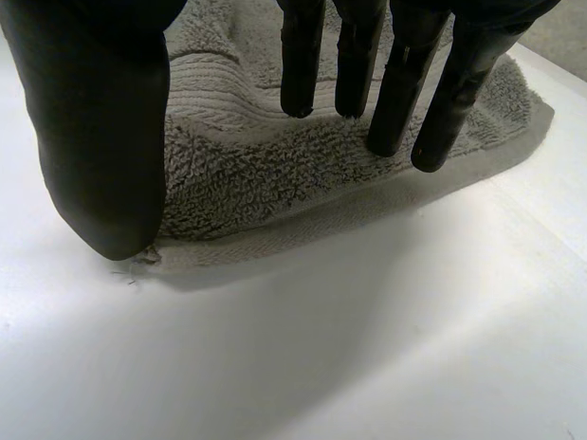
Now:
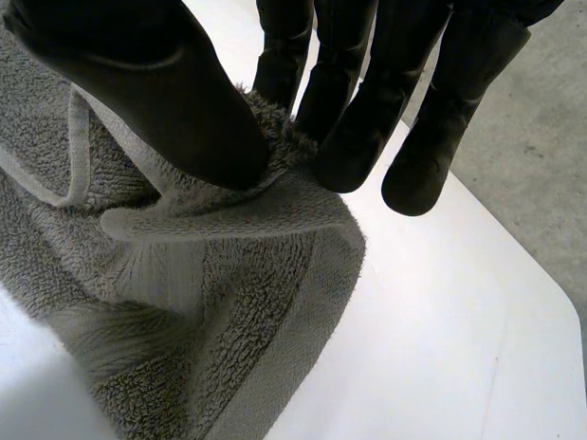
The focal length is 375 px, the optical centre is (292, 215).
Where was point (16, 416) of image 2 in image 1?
out of view
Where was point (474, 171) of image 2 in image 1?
out of view
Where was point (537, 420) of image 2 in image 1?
out of view
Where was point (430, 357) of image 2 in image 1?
out of view
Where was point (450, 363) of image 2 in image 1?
out of view
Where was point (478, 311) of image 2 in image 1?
out of view
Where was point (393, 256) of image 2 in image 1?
out of view
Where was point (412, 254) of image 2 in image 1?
out of view
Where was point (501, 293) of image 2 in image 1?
out of view
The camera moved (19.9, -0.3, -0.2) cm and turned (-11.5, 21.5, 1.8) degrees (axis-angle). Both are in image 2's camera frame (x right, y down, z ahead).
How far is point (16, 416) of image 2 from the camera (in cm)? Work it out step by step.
Match in image 1: out of view, so can't triangulate
Estimated depth ≈ 15.1 cm
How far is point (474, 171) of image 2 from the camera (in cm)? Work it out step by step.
Match in image 1: out of view, so can't triangulate
Estimated depth ≈ 60.7 cm
